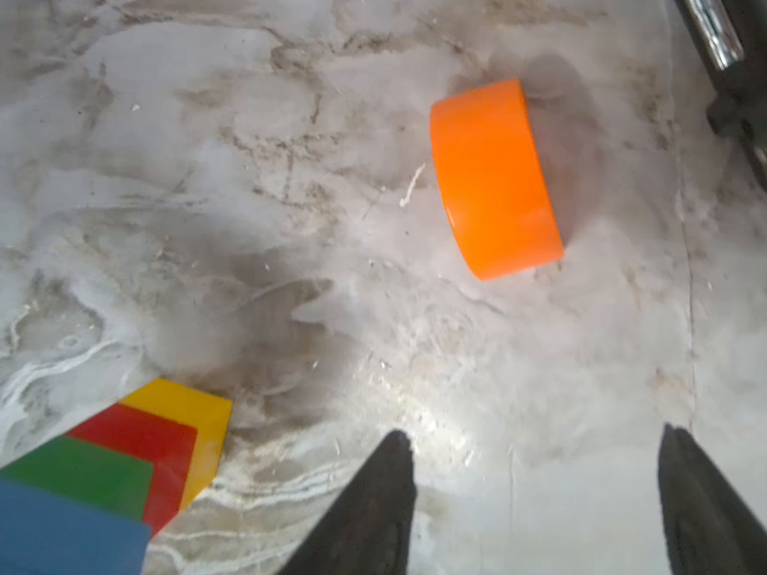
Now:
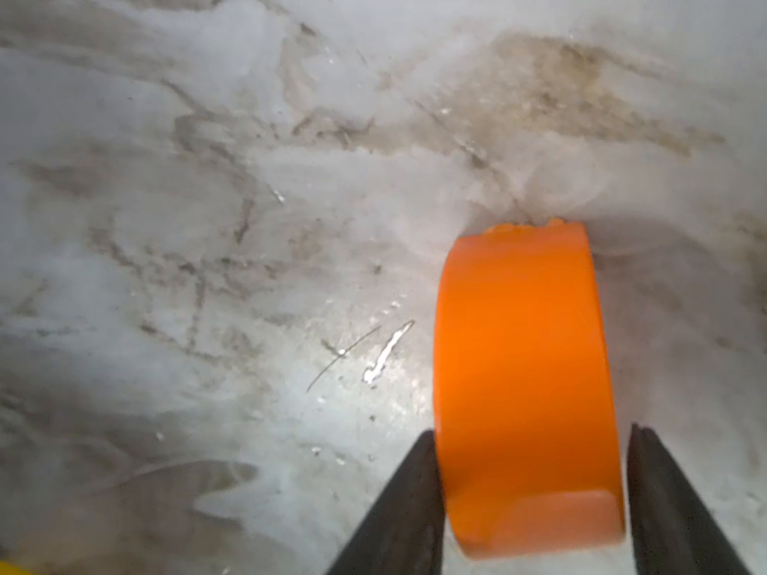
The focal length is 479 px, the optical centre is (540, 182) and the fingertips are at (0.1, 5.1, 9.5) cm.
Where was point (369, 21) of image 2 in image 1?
out of view
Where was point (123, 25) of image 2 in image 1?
out of view
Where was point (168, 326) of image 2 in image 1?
[270, 187]
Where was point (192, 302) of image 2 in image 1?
[285, 168]
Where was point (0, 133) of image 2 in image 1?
[164, 74]
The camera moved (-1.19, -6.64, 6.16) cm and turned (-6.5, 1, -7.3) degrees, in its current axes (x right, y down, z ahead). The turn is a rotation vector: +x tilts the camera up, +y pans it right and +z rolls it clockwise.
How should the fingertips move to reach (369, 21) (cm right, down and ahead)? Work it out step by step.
Match in image 1: out of view, so can't triangulate
Estimated depth ≈ 10.8 cm
Right of the camera ≈ -3.8 cm
Down from the camera ≈ -3.4 cm
From the fingertips = (right, down, depth) - fingertips = (-3.8, -3.4, 10.8) - (0.1, 5.1, 9.5) = (-3.9, -8.5, 1.3) cm
Between the fingers? no
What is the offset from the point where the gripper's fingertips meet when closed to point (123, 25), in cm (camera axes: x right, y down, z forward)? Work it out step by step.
Match in image 1: out of view, so can't triangulate
Estimated depth ≈ 10.9 cm
Right of the camera ≈ -9.5 cm
Down from the camera ≈ -3.3 cm
From the fingertips = (right, down, depth) - fingertips = (-9.5, -3.3, 10.9) - (0.1, 5.1, 9.5) = (-9.6, -8.4, 1.4) cm
Between the fingers? no
